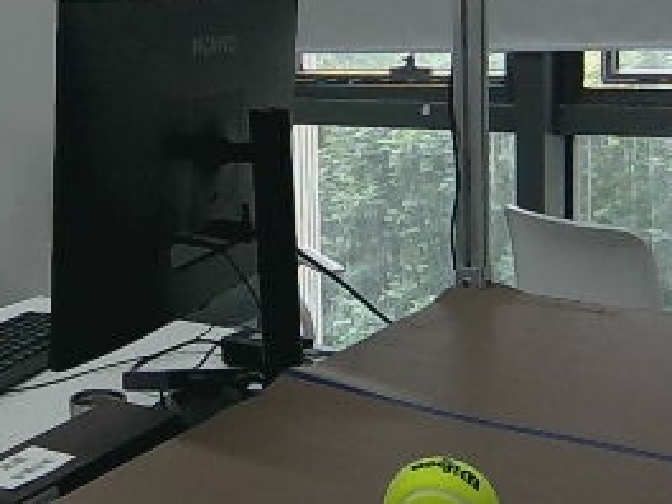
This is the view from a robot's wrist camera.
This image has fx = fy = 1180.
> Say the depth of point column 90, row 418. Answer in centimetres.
106.0 centimetres.
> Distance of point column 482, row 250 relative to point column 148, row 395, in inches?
16.1 inches.
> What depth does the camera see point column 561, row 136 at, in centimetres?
280.6 centimetres.
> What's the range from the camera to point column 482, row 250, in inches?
53.7 inches.
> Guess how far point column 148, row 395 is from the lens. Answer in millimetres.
1233 millimetres.
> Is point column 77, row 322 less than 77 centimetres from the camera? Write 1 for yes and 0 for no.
0
